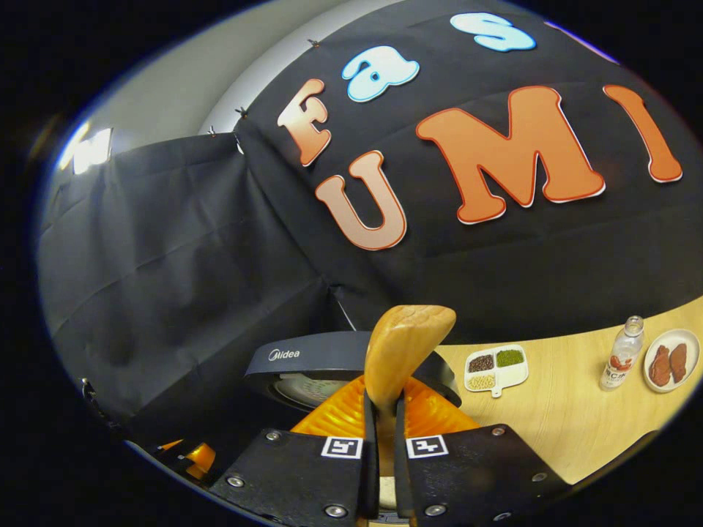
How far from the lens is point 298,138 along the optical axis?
26.85 inches

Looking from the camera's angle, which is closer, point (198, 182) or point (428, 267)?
point (428, 267)

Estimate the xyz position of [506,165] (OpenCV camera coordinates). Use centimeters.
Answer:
(31.4, -24.0, 37.1)

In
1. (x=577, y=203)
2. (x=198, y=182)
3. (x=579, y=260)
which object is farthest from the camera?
(x=198, y=182)

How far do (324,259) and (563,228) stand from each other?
0.773 metres

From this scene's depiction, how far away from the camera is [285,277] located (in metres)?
0.977

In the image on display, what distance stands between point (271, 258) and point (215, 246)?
0.252 metres

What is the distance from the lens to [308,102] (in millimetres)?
587

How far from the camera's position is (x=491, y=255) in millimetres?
494

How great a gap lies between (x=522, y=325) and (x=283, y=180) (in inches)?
38.03

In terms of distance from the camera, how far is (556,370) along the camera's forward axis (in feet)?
1.026

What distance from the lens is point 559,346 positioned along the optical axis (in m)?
0.370

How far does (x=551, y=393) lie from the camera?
0.268 metres

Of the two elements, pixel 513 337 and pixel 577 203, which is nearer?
pixel 577 203

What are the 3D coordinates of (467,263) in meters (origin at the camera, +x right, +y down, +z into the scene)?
(0.294, -0.002, 0.545)

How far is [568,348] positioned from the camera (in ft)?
1.123

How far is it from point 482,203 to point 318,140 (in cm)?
52.7

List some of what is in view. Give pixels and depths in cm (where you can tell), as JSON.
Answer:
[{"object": "plate", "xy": [672, 359]}, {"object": "wooden spoon", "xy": [405, 348], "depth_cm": 8.9}, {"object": "small bottle", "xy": [620, 362]}]
